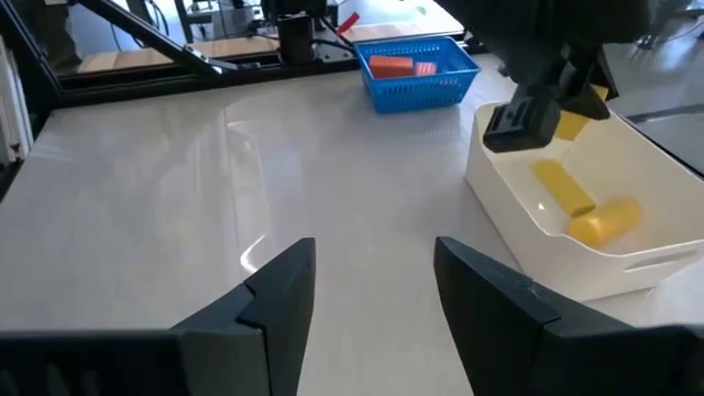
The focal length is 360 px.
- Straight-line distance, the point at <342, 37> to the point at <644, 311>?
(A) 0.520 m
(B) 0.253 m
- (A)
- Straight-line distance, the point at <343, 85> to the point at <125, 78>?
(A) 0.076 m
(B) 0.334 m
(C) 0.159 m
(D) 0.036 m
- (B)
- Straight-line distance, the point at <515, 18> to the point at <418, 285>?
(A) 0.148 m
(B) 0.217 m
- (B)
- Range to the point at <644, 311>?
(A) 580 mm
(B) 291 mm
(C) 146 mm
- (B)
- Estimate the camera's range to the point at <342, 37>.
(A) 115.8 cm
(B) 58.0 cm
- (B)
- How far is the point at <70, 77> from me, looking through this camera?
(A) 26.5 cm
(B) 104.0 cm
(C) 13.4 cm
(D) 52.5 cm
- (D)
